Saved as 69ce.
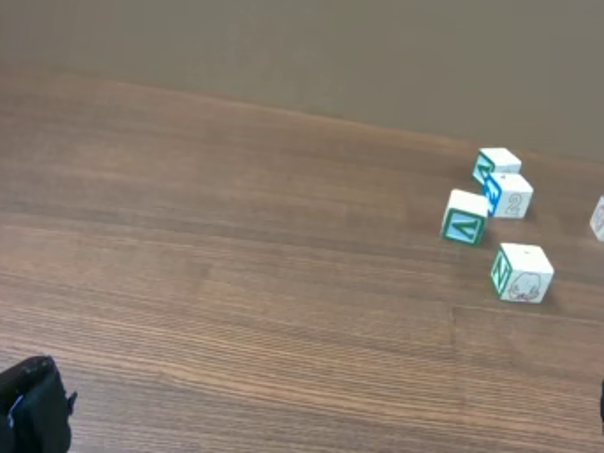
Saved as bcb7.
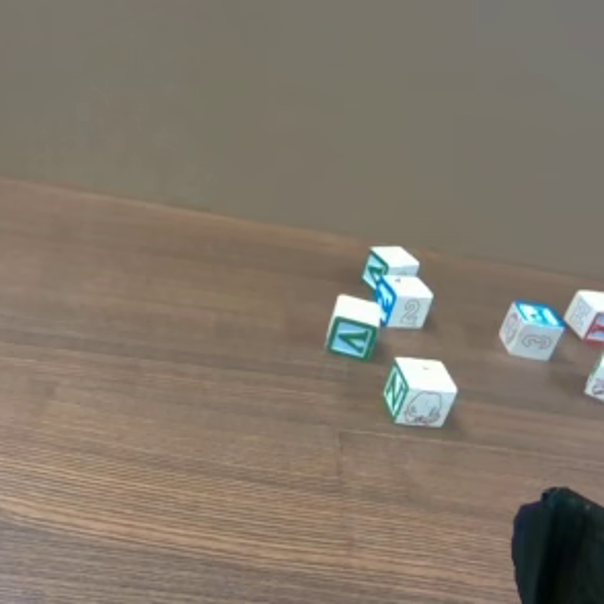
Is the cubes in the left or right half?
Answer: right
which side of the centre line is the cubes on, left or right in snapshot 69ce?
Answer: right
